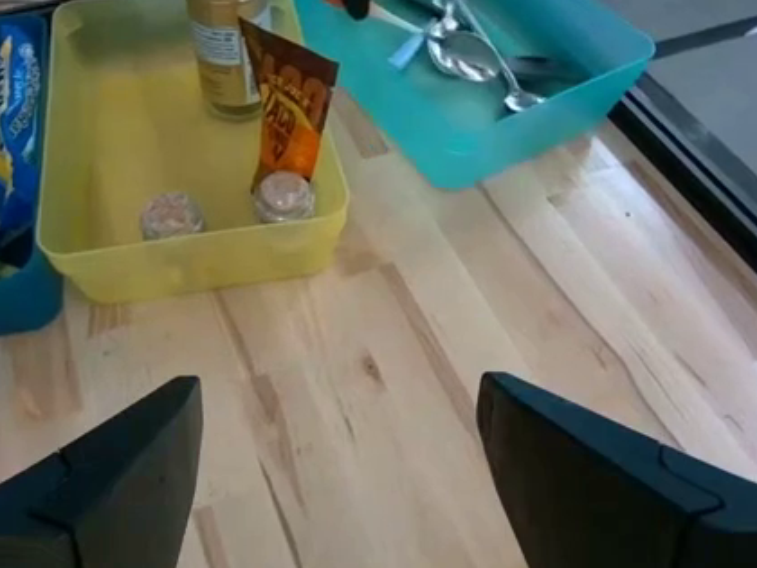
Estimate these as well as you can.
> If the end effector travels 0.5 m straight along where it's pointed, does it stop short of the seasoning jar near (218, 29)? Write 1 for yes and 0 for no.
0
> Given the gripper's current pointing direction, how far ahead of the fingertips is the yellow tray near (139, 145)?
0.387 m
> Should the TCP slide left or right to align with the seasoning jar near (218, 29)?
left
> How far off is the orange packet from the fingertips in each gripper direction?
left 0.013 m, up 0.061 m, forward 0.279 m
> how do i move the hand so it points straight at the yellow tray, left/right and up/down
left 0.138 m, up 0.010 m
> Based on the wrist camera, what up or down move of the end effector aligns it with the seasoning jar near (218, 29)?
up 0.092 m
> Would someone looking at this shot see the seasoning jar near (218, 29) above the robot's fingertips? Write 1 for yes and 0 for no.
1
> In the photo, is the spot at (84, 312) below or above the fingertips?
above
